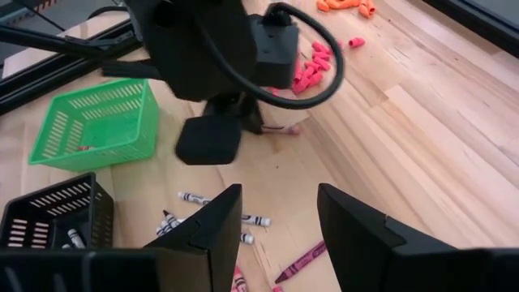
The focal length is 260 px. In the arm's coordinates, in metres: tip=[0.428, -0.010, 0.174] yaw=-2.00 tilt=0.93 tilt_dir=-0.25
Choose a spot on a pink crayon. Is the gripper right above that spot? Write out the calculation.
Pink crayon: pixel (316, 251)
Going straight down, the gripper lands at: (309, 260)
Error right in the image ≈ 0.009 m
Error up in the image ≈ 0.007 m
Image right, in the arm's axes = (cos(yaw), sin(yaw)) = (cos(-2.00), sin(-2.00)) = (-0.416, -0.909)
Image up, in the arm's axes = (-sin(yaw), cos(yaw)) = (0.909, -0.416)
Move = error right × image right + error up × image up = 0.009 × (-0.416, -0.909) + 0.007 × (0.909, -0.416) = (0.003, -0.011) m
Target = tip + move = (0.428, -0.010) + (0.003, -0.011) = (0.431, -0.021) m
Distance to move = √(0.003² + (-0.011)²) = 0.011 m
Lined up (within 0.02 m)? 0.011 < 0.02, so yes
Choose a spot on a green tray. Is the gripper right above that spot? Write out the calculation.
Green tray: pixel (98, 132)
Going straight down, the gripper lands at: (309, 260)
Error right in the image ≈ -0.302 m
Error up in the image ≈ 0.188 m
Image right, in the arm's axes = (cos(yaw), sin(yaw)) = (cos(-2.00), sin(-2.00)) = (-0.416, -0.909)
Image up, in the arm's axes = (-sin(yaw), cos(yaw)) = (0.909, -0.416)
Move = error right × image right + error up × image up = -0.302 × (-0.416, -0.909) + 0.188 × (0.909, -0.416) = (0.297, 0.196) m
Target = tip + move = (0.428, -0.010) + (0.297, 0.196) = (0.725, 0.186) m
Distance to move = √(0.297² + 0.196²) = 0.356 m
Lined up (within 0.02 m)? 0.356 ≥ 0.02, so no
